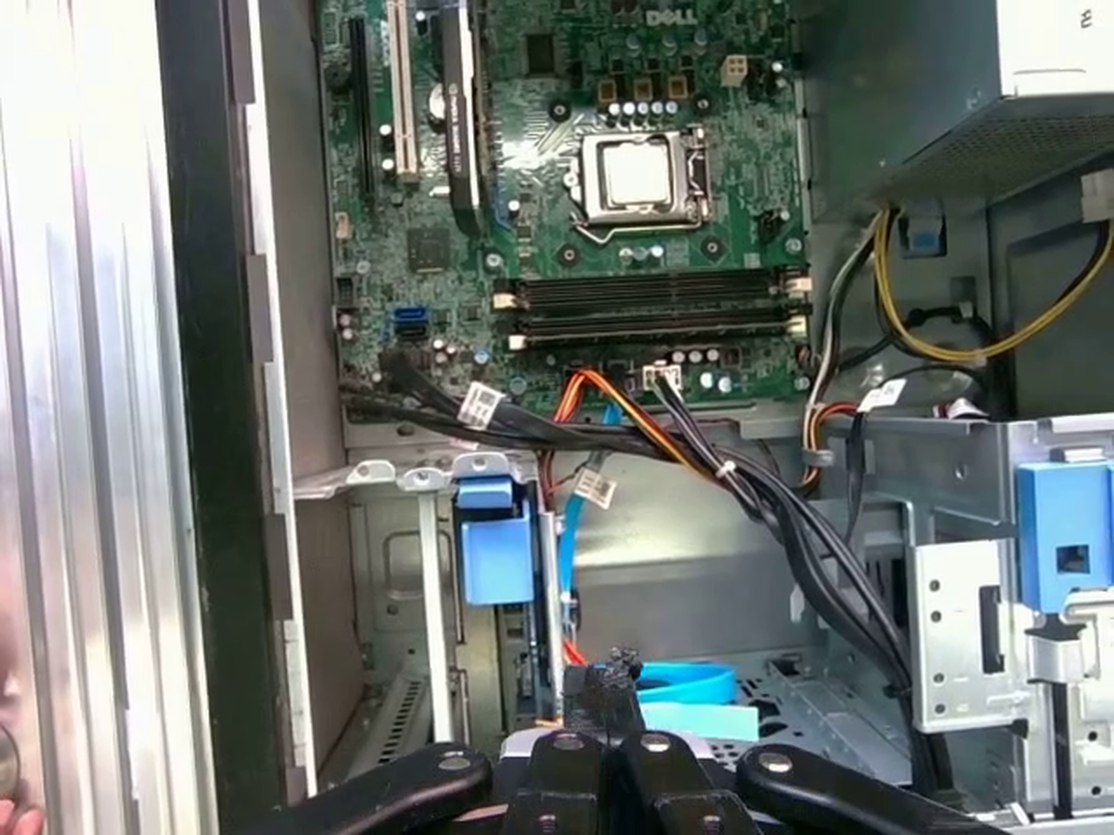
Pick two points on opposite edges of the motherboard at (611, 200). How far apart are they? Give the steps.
Real span ≈ 24.5 cm
Edges: (331, 208), (801, 195)
Span in the image = √((801 − 331)² + (208 − 195)²) = 470 px
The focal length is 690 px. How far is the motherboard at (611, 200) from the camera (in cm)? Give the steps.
Depth = focal length × real span / span in the image = 690 × 24.5 / 470 = 36.0 cm
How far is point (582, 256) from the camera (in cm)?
35.6
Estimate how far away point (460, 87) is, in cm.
28.4
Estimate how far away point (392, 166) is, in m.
0.344
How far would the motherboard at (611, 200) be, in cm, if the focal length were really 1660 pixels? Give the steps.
Depth = focal length × real span / span in the image = 1660 × 24.5 / 470 = 86.5 cm
